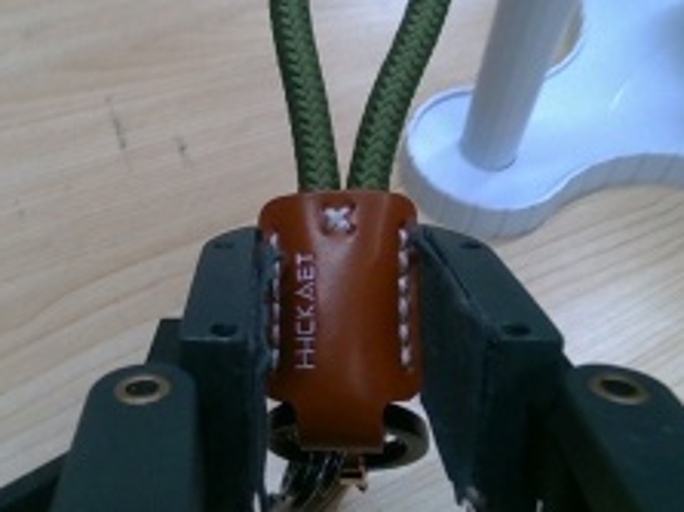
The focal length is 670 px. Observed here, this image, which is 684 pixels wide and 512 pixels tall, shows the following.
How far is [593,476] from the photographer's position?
0.066m

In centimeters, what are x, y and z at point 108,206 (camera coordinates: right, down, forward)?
(-8.4, -1.8, 23.2)

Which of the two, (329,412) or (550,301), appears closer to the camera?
(329,412)

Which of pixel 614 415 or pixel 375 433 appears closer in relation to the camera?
pixel 614 415

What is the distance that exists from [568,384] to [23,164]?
22.5cm

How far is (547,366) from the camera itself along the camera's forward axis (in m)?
0.077

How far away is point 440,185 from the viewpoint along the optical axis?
0.231 meters

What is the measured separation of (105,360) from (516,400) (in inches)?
6.10

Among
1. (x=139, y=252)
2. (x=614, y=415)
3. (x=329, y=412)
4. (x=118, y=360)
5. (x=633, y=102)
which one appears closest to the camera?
(x=614, y=415)

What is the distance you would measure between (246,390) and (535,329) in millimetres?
33

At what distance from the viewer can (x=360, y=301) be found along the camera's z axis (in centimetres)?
9.3

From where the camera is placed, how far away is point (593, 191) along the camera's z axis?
252 mm

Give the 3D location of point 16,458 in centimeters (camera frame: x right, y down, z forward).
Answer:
(-9.3, 5.8, 18.3)

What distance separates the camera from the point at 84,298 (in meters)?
0.212

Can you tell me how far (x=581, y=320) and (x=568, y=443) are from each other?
16.0cm

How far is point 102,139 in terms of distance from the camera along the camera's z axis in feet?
0.817

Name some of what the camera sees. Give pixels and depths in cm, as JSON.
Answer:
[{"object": "white stand", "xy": [605, 139], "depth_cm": 24.8}, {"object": "key strap", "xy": [335, 305], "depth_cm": 9.3}]

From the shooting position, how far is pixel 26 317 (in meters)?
0.206
